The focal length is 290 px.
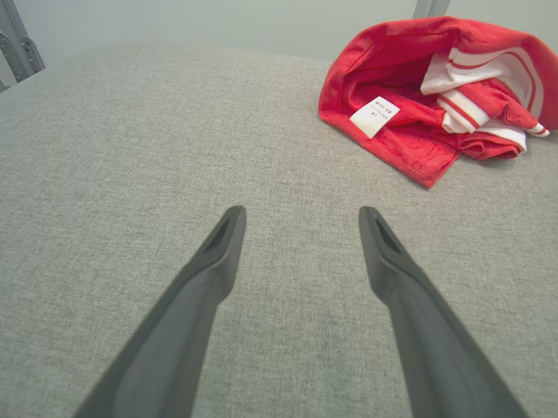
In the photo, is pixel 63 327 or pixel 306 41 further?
pixel 306 41

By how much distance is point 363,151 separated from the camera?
8.92 inches

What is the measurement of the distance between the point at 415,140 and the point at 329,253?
0.453ft

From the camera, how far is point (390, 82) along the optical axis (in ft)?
0.819

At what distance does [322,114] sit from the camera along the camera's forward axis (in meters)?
0.252

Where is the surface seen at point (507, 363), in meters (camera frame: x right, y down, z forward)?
(0.115, 0.078, 0.135)

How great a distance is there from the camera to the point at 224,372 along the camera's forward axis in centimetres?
13.2

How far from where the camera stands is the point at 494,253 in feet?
0.555

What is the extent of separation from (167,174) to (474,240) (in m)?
0.209

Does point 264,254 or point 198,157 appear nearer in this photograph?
point 264,254

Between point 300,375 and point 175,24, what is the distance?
31.03 inches

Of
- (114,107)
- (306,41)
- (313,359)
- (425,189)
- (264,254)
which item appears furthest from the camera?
(306,41)

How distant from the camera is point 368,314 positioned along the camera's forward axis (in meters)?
0.147

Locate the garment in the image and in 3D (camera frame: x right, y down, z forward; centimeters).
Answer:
[444,87], at (13.3, -9.8, 21.6)

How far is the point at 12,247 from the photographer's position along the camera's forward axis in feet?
0.532

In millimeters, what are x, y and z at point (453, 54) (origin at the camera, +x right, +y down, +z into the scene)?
(135, -120, 204)

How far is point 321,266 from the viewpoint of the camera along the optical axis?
0.161 m

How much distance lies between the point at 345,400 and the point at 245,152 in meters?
0.168
